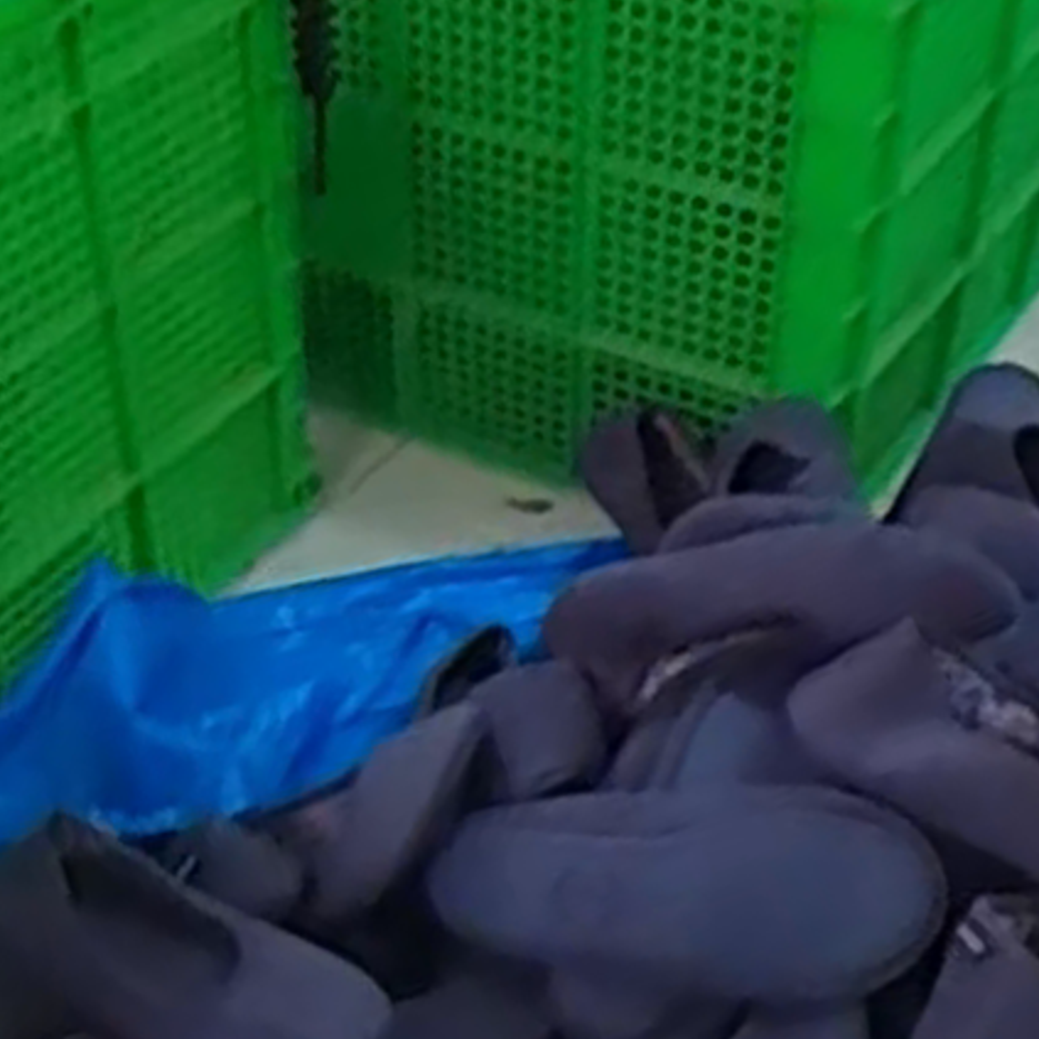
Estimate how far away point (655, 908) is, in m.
1.008
